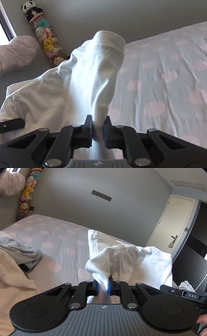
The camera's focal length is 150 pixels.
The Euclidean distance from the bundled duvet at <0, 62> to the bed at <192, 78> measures 165.9 centimetres.
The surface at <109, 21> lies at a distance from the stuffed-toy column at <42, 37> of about 96.0 centimetres.
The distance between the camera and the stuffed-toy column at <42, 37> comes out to 195.5 centimetres.
